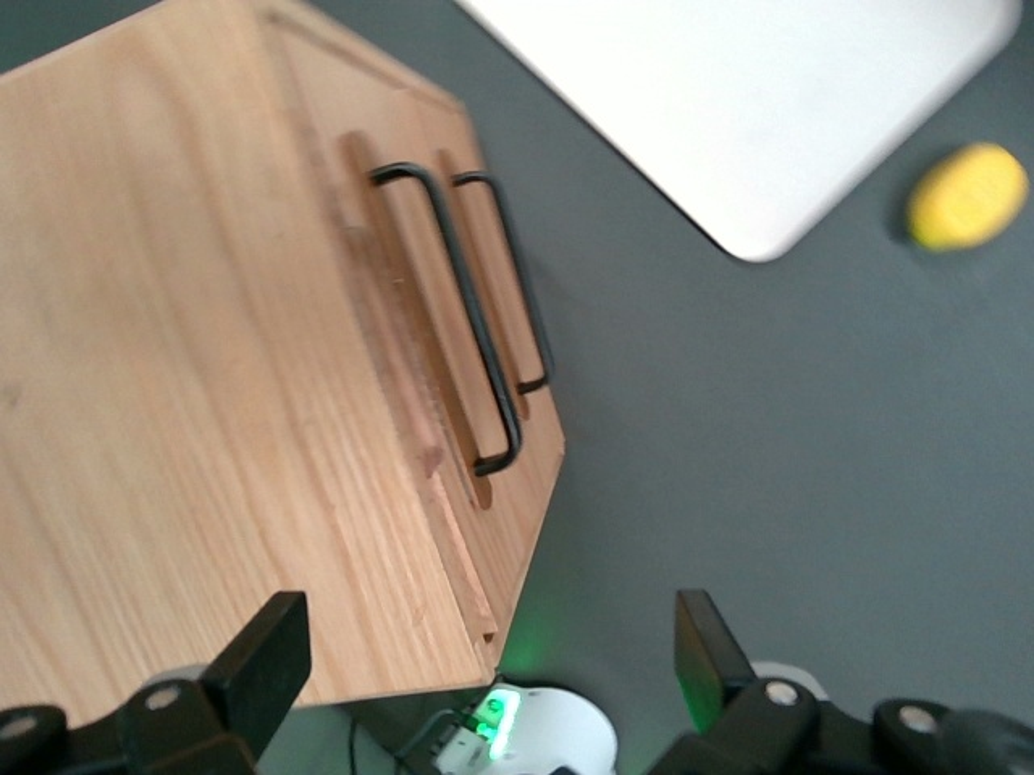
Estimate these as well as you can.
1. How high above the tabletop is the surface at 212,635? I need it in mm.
336
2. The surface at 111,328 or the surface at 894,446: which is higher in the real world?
surface at 111,328
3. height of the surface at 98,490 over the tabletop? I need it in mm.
335
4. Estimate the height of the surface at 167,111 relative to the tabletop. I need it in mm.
335
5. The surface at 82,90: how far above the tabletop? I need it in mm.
335
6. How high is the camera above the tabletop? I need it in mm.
588
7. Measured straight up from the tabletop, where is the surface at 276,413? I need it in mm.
336
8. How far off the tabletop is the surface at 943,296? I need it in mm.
0
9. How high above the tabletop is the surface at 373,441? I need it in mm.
335
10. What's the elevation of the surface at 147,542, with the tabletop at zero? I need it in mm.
335
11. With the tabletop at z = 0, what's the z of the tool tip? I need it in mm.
457
